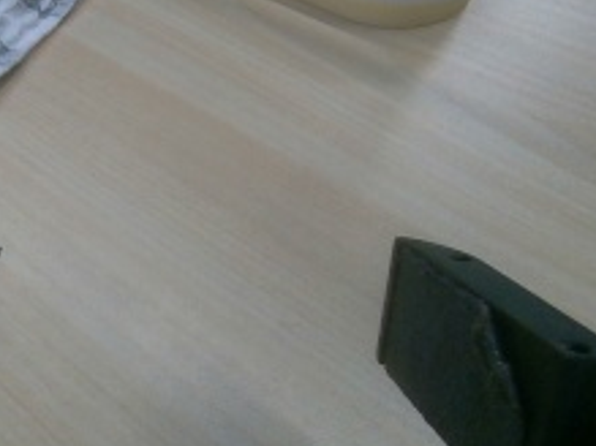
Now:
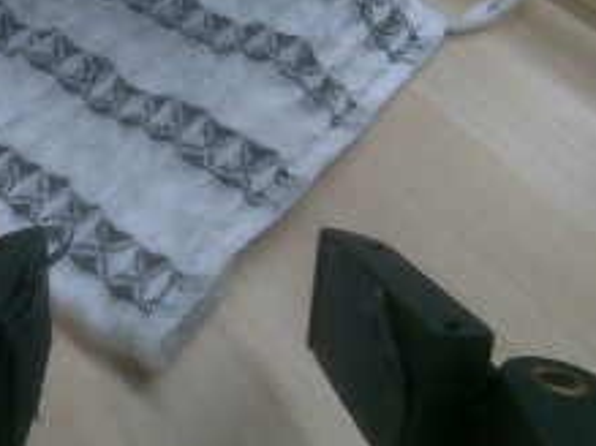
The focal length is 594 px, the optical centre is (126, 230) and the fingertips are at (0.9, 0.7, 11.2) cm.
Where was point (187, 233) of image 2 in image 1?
out of view
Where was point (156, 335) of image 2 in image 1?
out of view
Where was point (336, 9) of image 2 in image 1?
out of view
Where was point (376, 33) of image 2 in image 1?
[29, 0]
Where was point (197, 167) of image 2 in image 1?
out of view
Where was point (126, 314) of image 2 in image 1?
out of view
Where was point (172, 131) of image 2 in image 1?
out of view
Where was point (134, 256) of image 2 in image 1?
out of view
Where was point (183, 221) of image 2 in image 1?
out of view
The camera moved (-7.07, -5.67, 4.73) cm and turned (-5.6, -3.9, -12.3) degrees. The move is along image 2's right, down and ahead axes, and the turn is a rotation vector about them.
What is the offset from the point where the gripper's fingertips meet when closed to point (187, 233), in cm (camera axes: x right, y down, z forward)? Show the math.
Match in image 1: out of view, so can't triangulate
Estimated depth ≈ 13.1 cm
Right of the camera = (x - centre x) * depth / focal length = (187 - 126) * 13.1 / 594 = 1.3 cm
Down from the camera = (y - centre y) * depth / focal length = (233 - 230) * 13.1 / 594 = 0.1 cm
Offset = (right, down, depth) - fingertips = (1.3, 0.1, 13.1) - (0.9, 0.7, 11.2) = (0.4, -0.6, 1.9) cm
If I closed now, would that point be between the fingertips? no
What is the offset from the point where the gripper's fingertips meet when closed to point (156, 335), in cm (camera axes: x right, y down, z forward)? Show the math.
Match in image 1: out of view, so can't triangulate
Estimated depth ≈ 12.0 cm
Right of the camera = (x - centre x) * depth / focal length = (156 - 126) * 12.0 / 594 = 0.6 cm
Down from the camera = (y - centre y) * depth / focal length = (335 - 230) * 12.0 / 594 = 2.1 cm
Offset = (right, down, depth) - fingertips = (0.6, 2.1, 12.0) - (0.9, 0.7, 11.2) = (-0.3, 1.4, 0.8) cm
If I closed now, would that point be between the fingertips? maybe
